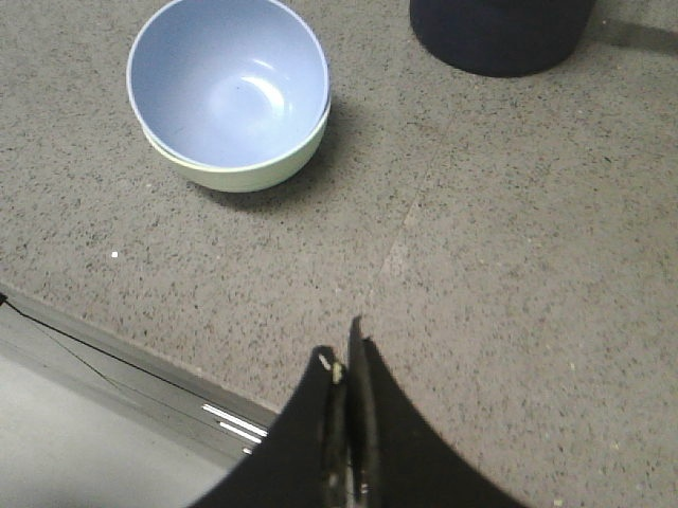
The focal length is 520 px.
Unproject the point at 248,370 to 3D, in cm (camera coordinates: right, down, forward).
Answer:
(-5.4, 7.9, 32.1)

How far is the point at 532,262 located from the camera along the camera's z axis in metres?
0.356

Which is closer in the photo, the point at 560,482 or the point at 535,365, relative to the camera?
the point at 560,482

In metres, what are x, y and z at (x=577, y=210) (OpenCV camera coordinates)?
(0.174, -0.023, 0.378)

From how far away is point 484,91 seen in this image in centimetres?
44.5

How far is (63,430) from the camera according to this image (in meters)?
1.078

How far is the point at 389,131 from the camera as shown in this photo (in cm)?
42.3

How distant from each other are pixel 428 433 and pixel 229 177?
28.3cm

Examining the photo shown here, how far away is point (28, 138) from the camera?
1.407 feet

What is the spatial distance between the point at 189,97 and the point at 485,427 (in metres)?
0.298

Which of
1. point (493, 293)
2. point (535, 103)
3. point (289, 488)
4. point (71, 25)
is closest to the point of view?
point (289, 488)

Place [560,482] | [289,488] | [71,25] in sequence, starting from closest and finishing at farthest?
[289,488]
[560,482]
[71,25]

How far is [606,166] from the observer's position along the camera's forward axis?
398 mm

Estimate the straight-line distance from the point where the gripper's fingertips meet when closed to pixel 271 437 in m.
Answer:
0.041

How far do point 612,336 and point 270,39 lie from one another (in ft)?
1.005

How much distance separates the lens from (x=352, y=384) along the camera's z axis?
0.094 metres

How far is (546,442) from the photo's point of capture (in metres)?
0.295

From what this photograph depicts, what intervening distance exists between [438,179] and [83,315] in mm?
266

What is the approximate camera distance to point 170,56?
1.204 feet

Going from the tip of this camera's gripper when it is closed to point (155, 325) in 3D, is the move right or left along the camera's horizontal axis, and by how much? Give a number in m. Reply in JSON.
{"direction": "left", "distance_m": 0.120}

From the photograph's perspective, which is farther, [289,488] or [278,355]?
[278,355]

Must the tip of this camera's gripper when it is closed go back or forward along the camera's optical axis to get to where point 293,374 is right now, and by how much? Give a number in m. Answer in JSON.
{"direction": "forward", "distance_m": 0.202}

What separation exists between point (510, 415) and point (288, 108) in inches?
10.24

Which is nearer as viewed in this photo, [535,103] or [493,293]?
[493,293]

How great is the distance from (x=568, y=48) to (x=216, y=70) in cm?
29.3

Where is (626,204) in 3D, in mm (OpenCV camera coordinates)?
(210, -27, 379)

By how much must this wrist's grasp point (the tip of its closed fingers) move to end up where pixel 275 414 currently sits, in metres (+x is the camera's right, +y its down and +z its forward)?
(-0.038, 0.071, 0.195)
